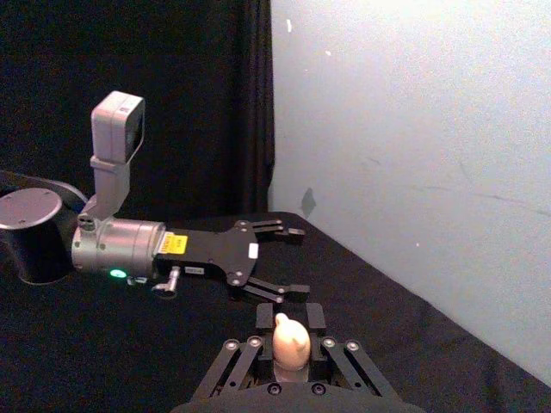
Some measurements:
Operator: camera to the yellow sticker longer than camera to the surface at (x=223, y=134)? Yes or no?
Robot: no
